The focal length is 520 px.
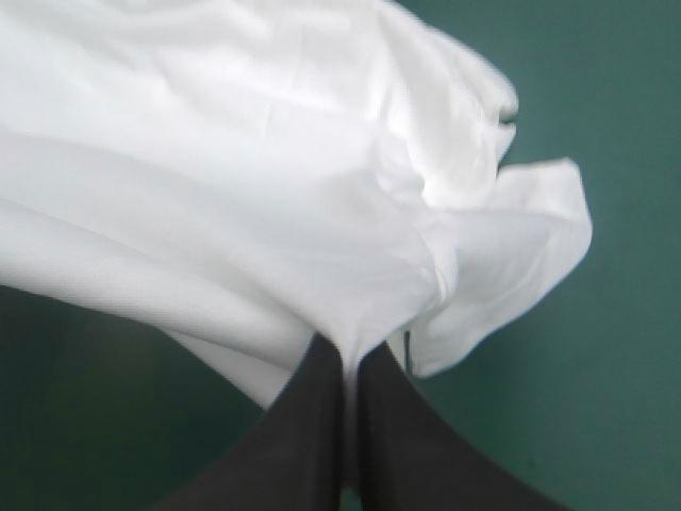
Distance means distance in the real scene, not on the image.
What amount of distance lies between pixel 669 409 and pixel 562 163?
0.446ft

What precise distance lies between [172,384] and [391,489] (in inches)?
11.54

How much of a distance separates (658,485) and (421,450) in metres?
0.258

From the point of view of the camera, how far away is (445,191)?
0.289m

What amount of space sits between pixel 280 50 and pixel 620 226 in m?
0.213

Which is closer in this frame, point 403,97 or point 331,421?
point 331,421

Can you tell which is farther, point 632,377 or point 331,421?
point 632,377

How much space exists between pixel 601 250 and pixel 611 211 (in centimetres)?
2.2

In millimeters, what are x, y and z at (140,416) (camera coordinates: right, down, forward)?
(-123, 115, 329)

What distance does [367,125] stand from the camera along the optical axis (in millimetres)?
295

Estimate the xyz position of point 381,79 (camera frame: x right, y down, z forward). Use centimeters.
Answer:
(2.4, -8.7, 30.2)

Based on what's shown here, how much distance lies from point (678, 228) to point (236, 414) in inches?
10.42

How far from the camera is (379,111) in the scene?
299mm

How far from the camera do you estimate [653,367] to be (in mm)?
269

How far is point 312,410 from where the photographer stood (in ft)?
0.277

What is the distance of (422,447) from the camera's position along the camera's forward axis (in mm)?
74

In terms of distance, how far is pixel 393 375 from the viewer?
0.096 m

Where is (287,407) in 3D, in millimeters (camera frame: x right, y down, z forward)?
(-8, 29, 86)

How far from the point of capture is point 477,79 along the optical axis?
30.0 centimetres

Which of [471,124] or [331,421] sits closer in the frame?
[331,421]

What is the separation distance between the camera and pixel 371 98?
11.81 inches
